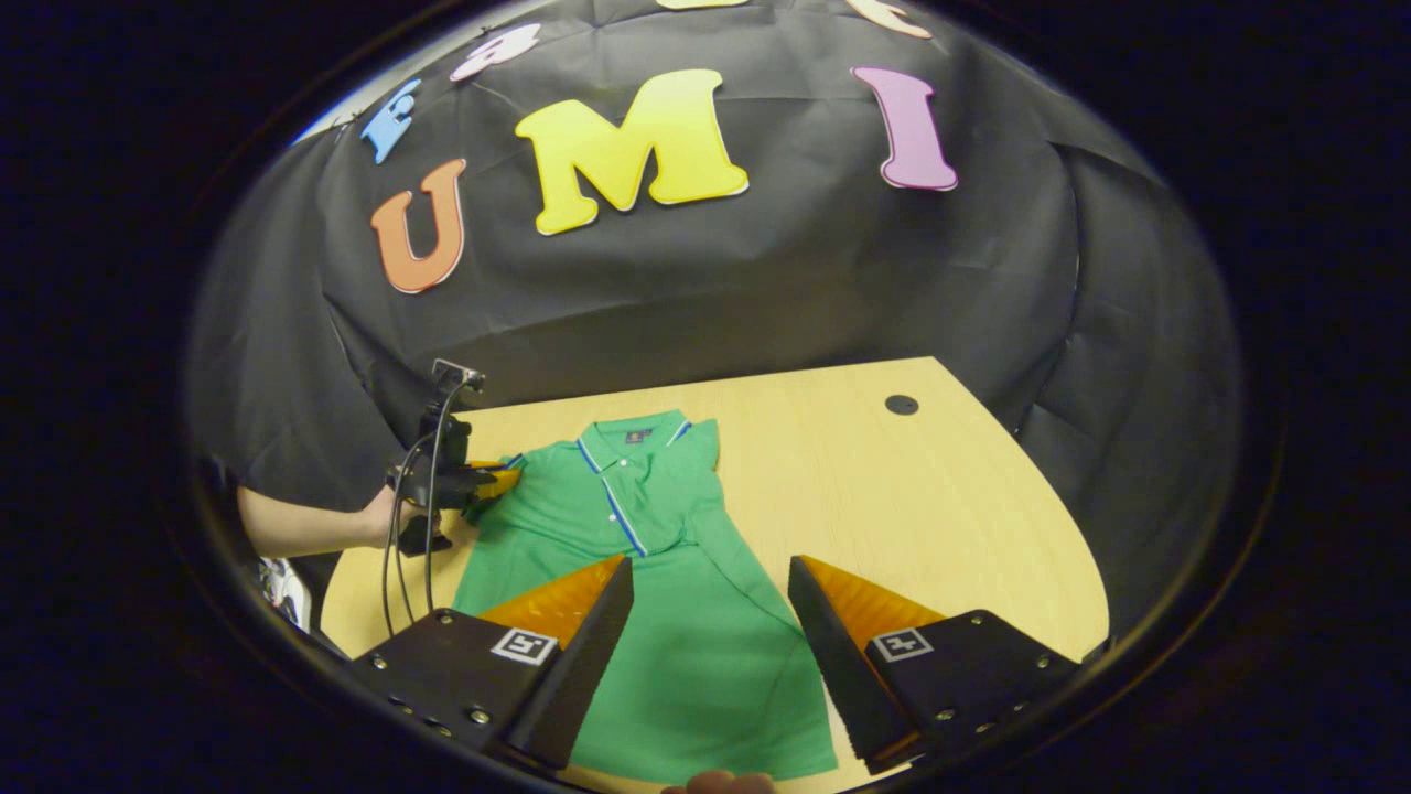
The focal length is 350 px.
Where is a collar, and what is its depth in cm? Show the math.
Pixel: (604, 448)
Edge pixels: (582, 453), (683, 416)
Span in the image = sqrt((683 - 582)^2 + (453 - 416)^2) = 108 px
Actual span: about 16.8 cm
Distance from the camera = focal length * actual span / span in the image = 350 * 16.8 / 108 = 54.4 cm
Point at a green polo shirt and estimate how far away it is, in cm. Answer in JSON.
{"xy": [566, 525], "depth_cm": 36.2}
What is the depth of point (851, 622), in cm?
8.5
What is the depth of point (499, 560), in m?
0.322
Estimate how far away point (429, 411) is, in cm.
29.8
